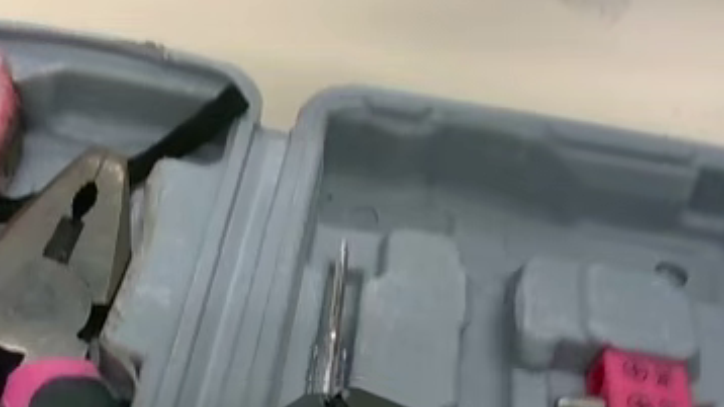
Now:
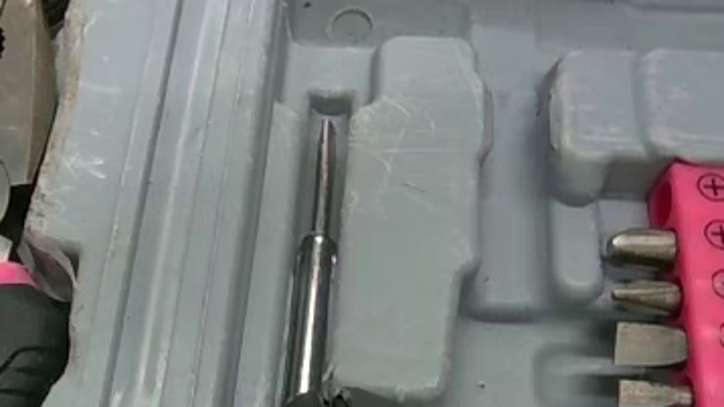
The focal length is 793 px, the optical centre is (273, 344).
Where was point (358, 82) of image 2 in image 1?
[369, 260]
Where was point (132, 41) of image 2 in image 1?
[199, 208]
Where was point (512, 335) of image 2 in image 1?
out of view
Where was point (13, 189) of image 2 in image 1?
[93, 306]
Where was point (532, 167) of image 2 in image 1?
[499, 341]
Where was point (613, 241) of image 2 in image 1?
[559, 402]
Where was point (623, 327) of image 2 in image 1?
out of view
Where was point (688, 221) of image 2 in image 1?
[616, 392]
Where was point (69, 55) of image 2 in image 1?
[148, 211]
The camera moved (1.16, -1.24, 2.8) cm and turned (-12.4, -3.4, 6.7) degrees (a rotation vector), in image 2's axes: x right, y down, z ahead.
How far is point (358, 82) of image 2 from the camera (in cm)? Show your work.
Match in image 1: (369, 260)
Lens distortion: small
With the camera's turn undone = (369, 260) rotated by (12.4, 3.4, -6.7) degrees = (402, 64)
Parallax in x = 402 - 358 = 44 px
Pixels from centre = 402 - 273 = 129 px
Depth = (focal length × move right - pixels from centre × move ahead) / parallax = (793 × 1.16 - 129 × 2.8) / 44 = (919.88 - 361.2) / 44 = 558.68 / 44 = 12.7 cm
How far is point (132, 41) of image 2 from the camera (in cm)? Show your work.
Match in image 1: (199, 208)
Lens distortion: small
With the camera's turn undone = (199, 208) rotated by (12.4, 3.4, -6.7) degrees = (217, 31)
Parallax in x = 217 - 132 = 85 px
Pixels from centre = 217 - 273 = -56 px
Depth = (focal length × move right - pixels from centre × move ahead) / parallax = (793 × 1.16 - (-56) × 2.8) / 85 = (919.88 - (-156.8)) / 85 = 1076.68 / 85 = 12.7 cm
